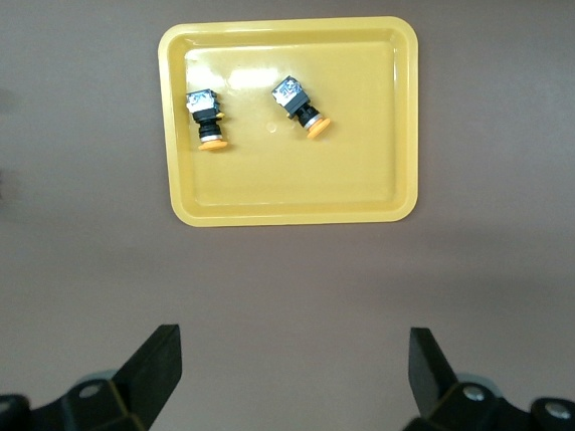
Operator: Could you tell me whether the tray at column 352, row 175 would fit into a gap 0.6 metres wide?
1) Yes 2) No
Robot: 1)
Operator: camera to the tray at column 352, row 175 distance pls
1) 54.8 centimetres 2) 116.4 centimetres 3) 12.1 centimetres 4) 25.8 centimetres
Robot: 1)
